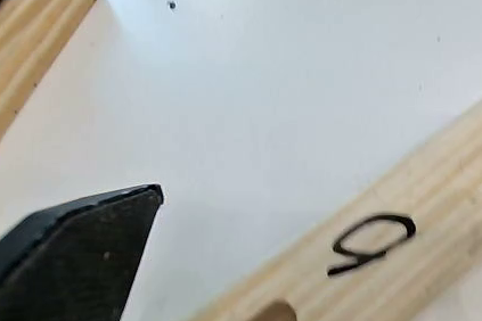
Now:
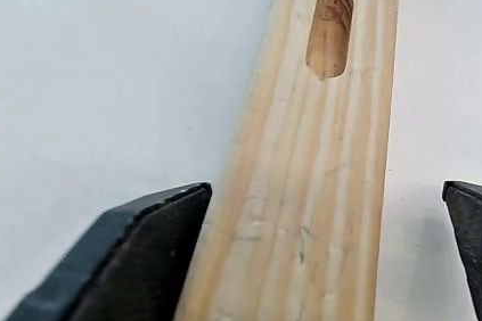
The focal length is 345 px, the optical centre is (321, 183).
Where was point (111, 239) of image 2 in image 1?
on the gripper
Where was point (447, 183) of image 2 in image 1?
on the gripper
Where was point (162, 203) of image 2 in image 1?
on the gripper
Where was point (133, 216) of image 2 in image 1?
on the gripper
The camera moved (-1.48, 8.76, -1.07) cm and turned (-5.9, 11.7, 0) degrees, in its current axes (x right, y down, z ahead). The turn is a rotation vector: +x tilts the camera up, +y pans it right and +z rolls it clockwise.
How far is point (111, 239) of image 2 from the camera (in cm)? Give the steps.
Same point in image 1: it moves with the camera, so can't triangulate
Estimated depth ≈ 6.2 cm
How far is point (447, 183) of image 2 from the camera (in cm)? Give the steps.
Same point in image 1: it moves with the camera, so can't triangulate
Estimated depth ≈ 10.0 cm
